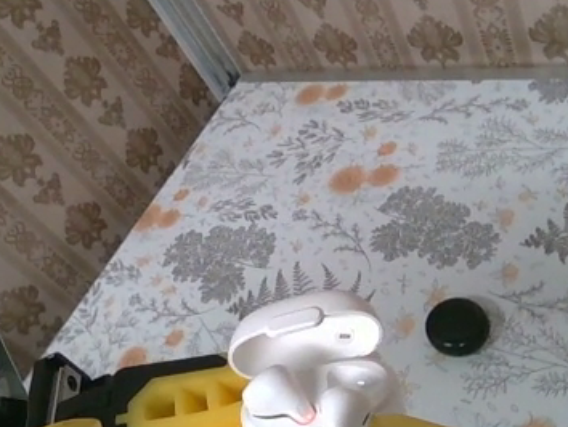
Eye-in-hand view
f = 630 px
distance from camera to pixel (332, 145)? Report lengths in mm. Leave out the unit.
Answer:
741
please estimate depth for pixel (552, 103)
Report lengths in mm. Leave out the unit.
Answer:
633
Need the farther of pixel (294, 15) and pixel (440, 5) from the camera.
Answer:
pixel (294, 15)
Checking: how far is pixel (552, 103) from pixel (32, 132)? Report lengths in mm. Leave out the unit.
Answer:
596
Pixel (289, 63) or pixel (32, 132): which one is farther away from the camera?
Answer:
pixel (289, 63)
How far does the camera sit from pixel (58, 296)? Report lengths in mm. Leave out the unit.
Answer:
829
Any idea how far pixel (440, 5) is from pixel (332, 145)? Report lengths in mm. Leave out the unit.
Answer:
192
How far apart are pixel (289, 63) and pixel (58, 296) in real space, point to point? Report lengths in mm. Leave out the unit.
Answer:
463
